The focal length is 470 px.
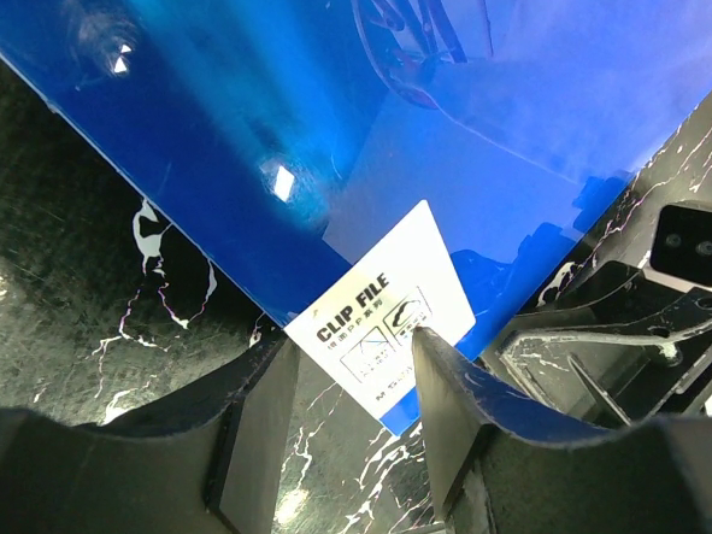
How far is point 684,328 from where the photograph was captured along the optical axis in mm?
207

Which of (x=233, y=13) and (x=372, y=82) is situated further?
(x=372, y=82)

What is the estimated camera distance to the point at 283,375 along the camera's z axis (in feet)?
0.439

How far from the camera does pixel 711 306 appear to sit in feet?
0.707

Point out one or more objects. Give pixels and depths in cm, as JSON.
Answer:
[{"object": "white label", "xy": [380, 310], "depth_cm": 14.6}]

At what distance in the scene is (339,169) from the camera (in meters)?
0.123

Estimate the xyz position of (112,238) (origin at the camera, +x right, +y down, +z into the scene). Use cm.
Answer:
(-5.4, -0.6, 10.4)

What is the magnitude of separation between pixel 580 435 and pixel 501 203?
0.399ft

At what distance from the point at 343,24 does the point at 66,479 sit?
100mm

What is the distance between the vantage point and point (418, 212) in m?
0.147

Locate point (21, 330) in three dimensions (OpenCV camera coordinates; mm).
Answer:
(-73, 14, 102)

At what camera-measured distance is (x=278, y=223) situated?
118 mm

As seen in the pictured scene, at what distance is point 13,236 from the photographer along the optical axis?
3.65 inches

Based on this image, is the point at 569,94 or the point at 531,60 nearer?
the point at 531,60

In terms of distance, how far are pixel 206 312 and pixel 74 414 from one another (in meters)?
0.042

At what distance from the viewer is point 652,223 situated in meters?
0.292

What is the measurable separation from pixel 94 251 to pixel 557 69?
0.486 ft

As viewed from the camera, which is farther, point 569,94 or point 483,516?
point 569,94
